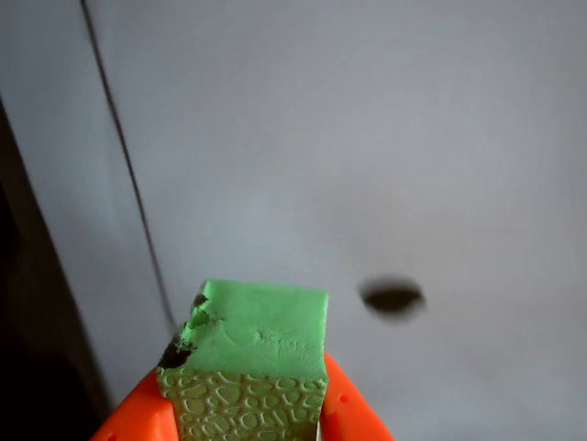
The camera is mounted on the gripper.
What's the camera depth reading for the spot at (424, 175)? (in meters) 0.120 m
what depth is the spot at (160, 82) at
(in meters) 0.114 m
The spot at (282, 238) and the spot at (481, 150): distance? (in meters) 0.081 m
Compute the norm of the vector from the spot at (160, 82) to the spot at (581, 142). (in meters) 0.149 m
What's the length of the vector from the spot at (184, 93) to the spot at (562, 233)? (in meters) 0.152 m
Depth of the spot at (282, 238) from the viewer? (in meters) 0.134 m
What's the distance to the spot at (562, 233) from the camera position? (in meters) 0.122 m
